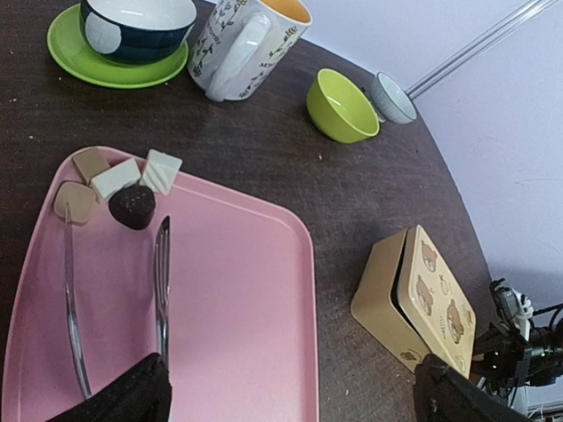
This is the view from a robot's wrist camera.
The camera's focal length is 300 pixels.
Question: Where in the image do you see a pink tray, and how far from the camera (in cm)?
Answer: (x=246, y=292), 22.7 cm

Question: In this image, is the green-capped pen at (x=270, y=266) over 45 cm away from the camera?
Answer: Not found.

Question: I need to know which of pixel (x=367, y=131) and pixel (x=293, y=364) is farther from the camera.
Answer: Pixel (x=367, y=131).

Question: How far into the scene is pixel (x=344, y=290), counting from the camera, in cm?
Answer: About 29.4 cm.

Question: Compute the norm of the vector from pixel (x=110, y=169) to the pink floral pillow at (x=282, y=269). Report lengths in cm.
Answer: Not in view.

